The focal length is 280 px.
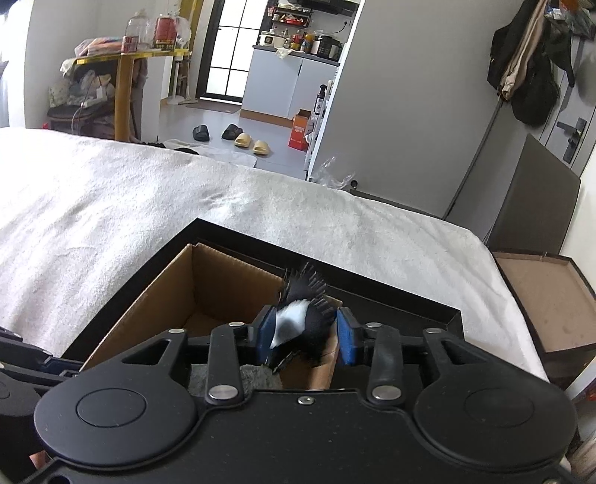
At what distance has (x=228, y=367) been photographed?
0.215 feet

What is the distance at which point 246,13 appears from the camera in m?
2.011

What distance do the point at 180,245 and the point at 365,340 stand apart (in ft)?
0.989

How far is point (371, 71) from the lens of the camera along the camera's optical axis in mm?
1129

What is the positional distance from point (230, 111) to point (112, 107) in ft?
5.016

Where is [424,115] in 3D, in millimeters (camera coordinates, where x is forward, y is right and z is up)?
(1224, 602, 667)

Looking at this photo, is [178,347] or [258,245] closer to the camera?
[178,347]

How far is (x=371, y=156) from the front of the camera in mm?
1391

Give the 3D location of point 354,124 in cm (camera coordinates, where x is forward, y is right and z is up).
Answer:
(129.7, 24.3, 61.3)

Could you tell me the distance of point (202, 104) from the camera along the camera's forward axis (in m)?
2.434

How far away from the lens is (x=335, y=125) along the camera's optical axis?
1.312m

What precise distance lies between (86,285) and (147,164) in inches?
13.66

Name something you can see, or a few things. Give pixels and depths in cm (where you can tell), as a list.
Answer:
- open brown box lid (544, 297)
- yellow table (126, 86): 76.6 cm

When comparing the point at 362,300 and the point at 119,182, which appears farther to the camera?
the point at 119,182

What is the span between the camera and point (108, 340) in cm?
13.9

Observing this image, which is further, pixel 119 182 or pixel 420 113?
pixel 420 113

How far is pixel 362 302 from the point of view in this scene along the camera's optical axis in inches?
13.81

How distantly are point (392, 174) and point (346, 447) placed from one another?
5.039ft
